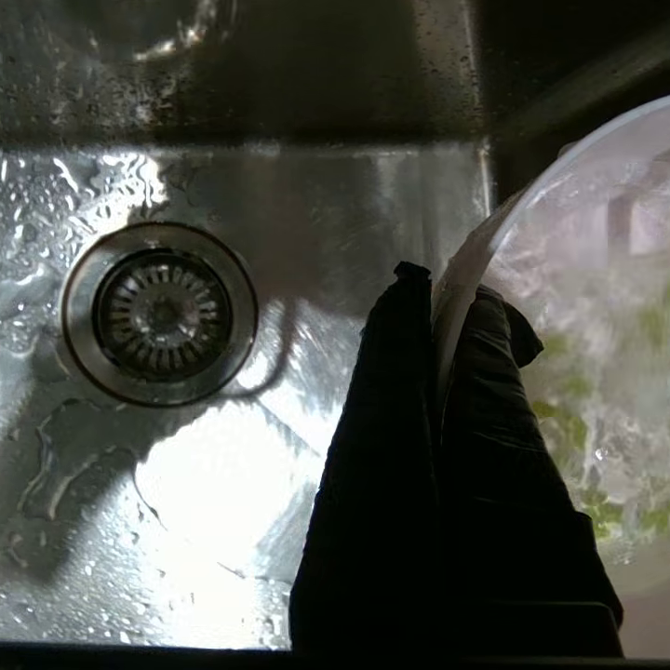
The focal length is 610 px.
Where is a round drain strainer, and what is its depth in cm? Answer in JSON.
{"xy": [160, 308], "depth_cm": 37.7}
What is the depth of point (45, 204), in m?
0.35
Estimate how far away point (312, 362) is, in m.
0.41
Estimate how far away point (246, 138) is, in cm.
37.4
